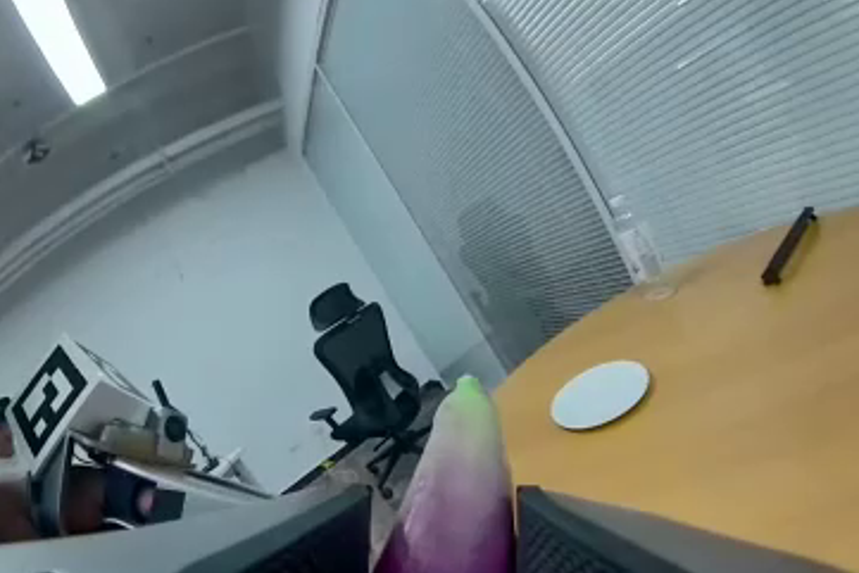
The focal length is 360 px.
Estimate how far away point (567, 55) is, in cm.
80.4
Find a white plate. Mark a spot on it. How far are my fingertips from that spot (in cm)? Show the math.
Where the fingertips would meet: pixel (428, 482), depth ≈ 10.7 cm
White plate: pixel (605, 391), depth ≈ 50.4 cm
Ahead = object depth - fingertip depth = 50.4 - 10.7 = 39.7 cm
Right of the fingertips ≈ 23.7 cm
Down from the fingertips ≈ 6.3 cm
Total distance = sqrt(ahead^2 + right^2 + down^2) = sqrt(39.7^2 + 23.7^2 + 6.3^2) = 46.7 cm
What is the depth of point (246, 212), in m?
2.753
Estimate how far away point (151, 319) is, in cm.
244.6
